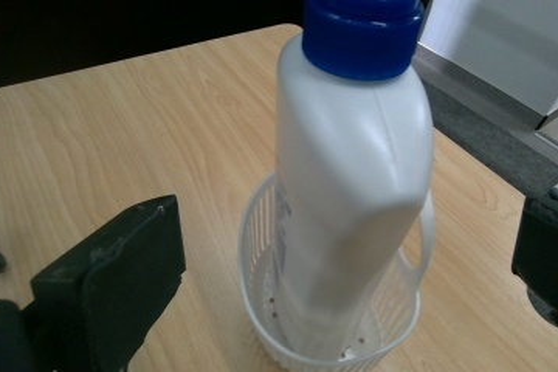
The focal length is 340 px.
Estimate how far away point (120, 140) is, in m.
0.372
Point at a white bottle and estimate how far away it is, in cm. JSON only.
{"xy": [349, 186], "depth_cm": 10.4}
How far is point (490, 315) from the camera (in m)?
0.274
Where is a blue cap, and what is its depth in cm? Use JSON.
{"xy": [363, 36], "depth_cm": 9.9}
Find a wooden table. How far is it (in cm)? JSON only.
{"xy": [90, 140], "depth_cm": 36.8}
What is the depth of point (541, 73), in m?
1.325
